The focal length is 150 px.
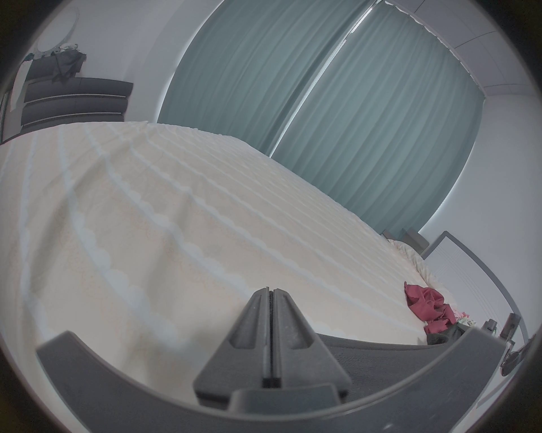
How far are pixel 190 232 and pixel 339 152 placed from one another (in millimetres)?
1332

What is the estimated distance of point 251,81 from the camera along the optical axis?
3.457 ft

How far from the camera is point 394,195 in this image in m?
1.152

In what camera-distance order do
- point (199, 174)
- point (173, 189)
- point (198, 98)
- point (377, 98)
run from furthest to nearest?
1. point (198, 98)
2. point (377, 98)
3. point (199, 174)
4. point (173, 189)

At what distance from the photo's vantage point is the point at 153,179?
0.188m

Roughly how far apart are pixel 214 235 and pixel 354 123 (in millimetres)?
1403

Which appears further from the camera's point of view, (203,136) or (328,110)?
(328,110)

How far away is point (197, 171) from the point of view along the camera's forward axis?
28.5cm

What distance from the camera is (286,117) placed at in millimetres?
1122

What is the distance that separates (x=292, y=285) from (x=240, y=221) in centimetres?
12.1

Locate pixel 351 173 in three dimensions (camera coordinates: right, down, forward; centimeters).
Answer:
(72.4, -38.8, 118.5)

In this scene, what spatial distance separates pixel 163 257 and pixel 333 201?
3.188 ft

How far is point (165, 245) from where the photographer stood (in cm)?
12.4

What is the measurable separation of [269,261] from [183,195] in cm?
15.8

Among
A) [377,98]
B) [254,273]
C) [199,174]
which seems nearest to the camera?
[254,273]

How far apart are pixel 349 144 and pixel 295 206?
1083 mm

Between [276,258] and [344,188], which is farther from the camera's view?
[344,188]

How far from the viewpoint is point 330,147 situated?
114.1 centimetres

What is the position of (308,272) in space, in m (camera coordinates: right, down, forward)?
(0.057, 0.085, 0.212)

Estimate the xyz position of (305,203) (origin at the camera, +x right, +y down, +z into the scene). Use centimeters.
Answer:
(12.5, -4.5, 51.0)

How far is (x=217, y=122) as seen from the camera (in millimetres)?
1284

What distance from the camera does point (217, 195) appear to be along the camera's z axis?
0.252 m

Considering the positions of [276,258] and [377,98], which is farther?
[377,98]
